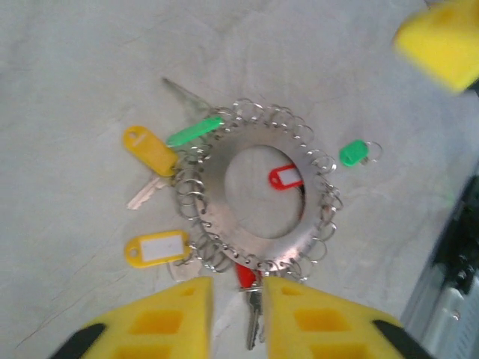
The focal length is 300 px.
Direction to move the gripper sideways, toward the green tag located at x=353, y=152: right.
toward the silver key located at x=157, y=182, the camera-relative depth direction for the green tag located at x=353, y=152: closer
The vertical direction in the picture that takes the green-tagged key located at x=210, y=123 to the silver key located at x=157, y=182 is down.
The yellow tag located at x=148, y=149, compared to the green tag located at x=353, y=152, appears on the left side in the image.
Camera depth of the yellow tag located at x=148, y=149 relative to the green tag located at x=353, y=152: closer.
